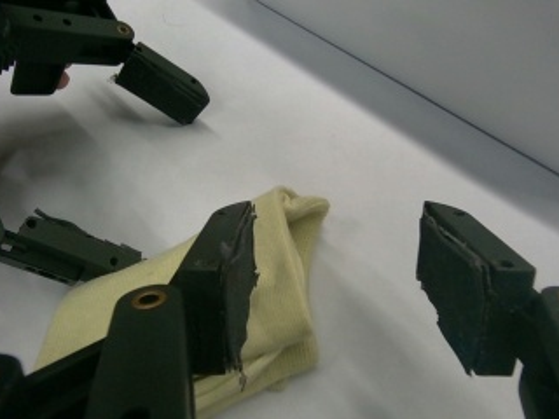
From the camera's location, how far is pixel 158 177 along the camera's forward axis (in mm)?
187

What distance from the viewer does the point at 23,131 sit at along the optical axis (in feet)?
0.705

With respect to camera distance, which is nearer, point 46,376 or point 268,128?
point 46,376

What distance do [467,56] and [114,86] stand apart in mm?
193

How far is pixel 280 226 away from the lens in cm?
12.0

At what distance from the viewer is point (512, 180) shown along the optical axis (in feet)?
0.528

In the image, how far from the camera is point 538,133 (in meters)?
0.150

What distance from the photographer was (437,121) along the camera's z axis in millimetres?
187

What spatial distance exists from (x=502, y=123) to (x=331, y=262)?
99 mm

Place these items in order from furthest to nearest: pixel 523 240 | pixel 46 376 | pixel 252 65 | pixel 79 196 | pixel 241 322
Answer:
1. pixel 252 65
2. pixel 79 196
3. pixel 523 240
4. pixel 241 322
5. pixel 46 376

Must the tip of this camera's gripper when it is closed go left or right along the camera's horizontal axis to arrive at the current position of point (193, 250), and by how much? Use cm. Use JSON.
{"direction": "left", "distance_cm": 3.4}

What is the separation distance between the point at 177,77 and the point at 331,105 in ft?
0.258

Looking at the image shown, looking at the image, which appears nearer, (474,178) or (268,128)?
(474,178)

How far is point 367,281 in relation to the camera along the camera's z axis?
0.470 feet

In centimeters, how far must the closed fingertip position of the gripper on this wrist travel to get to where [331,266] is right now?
4.1

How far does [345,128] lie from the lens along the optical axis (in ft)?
0.628

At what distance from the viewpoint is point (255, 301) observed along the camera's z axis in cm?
10.7

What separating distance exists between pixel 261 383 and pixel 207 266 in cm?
7.0

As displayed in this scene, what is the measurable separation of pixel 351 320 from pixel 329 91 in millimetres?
128

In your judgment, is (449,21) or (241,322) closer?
(241,322)

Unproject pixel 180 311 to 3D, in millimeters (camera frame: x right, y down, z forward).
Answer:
(-16, 17, 64)

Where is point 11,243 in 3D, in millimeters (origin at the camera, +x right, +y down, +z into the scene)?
(-83, 11, 123)

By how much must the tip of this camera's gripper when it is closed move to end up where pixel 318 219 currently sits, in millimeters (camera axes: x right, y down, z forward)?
(-1, -3, 40)

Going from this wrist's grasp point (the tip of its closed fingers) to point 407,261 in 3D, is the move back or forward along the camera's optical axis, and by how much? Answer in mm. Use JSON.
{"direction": "forward", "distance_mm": 34}

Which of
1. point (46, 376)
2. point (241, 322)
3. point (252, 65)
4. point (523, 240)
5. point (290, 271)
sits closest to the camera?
point (46, 376)

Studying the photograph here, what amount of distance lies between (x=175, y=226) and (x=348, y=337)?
3.45 inches

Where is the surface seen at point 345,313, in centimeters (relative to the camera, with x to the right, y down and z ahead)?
(2.4, 3.8, 13.7)
